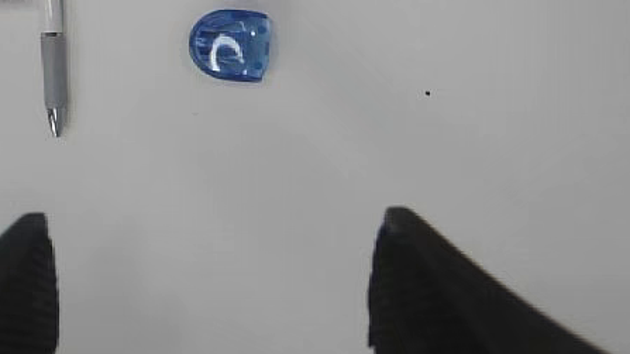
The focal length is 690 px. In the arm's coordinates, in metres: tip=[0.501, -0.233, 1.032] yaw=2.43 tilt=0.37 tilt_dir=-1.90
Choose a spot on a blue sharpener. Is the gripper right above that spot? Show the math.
Blue sharpener: at (233, 47)
Spot straight below the gripper: (266, 93)
Gap right in the picture: about -0.016 m
Gap up in the picture: about 0.025 m
Picture right, in the arm's axes = (cos(yaw), sin(yaw)) = (cos(2.43), sin(2.43)) = (-0.757, 0.653)
Picture up, in the arm's axes = (-sin(yaw), cos(yaw)) = (-0.653, -0.757)
Move = gap right * picture right + gap up * picture up = -0.016 * (-0.757, 0.653) + 0.025 * (-0.653, -0.757) = (-0.004, -0.029) m
Target = tip + move = (0.501, -0.233) + (-0.004, -0.029) = (0.497, -0.262) m
Distance to move = sqrt((-0.004)^2 + (-0.029)^2) = 0.029 m
Lined up (within 0.02 m)? 0.029 >= 0.02, so no
